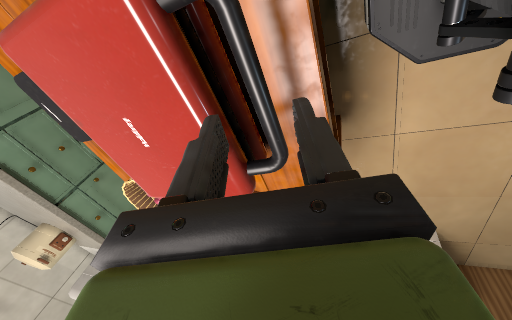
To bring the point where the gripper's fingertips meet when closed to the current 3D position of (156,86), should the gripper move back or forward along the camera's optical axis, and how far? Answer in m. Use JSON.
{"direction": "forward", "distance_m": 0.064}

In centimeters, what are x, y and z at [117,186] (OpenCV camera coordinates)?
(-98.1, 18.8, 149.3)

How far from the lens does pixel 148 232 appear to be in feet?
0.218

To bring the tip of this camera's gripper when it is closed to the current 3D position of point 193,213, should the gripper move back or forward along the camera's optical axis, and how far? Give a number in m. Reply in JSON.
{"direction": "back", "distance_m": 0.083}

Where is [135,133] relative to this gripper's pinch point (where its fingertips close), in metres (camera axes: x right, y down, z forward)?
(-0.160, -0.009, 0.125)

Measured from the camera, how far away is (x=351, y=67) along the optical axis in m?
1.060

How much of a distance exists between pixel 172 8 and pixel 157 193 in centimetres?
29.3

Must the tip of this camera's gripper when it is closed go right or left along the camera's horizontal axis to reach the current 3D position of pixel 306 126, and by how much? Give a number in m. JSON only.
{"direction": "right", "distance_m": 0.025}

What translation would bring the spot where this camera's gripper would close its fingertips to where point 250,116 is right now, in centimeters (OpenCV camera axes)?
(-1.0, -4.1, 17.1)

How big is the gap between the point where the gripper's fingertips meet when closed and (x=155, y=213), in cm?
9.8

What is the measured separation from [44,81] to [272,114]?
280 millimetres

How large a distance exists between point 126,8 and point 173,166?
190 millimetres

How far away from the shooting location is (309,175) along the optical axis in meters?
0.086

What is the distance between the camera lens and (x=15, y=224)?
145.5 cm

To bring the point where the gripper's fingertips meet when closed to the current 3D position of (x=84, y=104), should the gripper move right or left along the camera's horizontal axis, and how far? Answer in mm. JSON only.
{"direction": "left", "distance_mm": 218}

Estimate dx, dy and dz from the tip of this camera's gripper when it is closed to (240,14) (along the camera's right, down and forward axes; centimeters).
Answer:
(-1.5, -9.8, 2.7)

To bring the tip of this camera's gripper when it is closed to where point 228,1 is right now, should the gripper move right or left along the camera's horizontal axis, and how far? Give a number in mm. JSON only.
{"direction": "left", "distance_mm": 24}

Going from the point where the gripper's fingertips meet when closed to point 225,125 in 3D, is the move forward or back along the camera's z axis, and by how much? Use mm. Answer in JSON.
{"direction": "forward", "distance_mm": 107}

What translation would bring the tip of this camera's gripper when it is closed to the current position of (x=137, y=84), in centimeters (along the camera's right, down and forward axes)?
(-12.6, -5.3, 6.9)

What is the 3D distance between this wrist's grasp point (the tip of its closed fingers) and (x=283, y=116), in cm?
19.7
